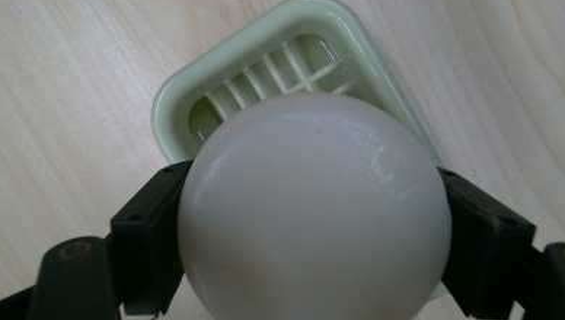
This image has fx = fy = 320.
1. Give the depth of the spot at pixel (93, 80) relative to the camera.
Close to 14.2 centimetres.
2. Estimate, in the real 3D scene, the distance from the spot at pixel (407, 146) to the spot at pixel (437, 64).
approx 8.4 centimetres
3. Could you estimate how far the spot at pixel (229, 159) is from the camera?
Around 7.0 centimetres.
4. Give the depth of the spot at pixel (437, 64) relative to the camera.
Roughly 13.7 centimetres.
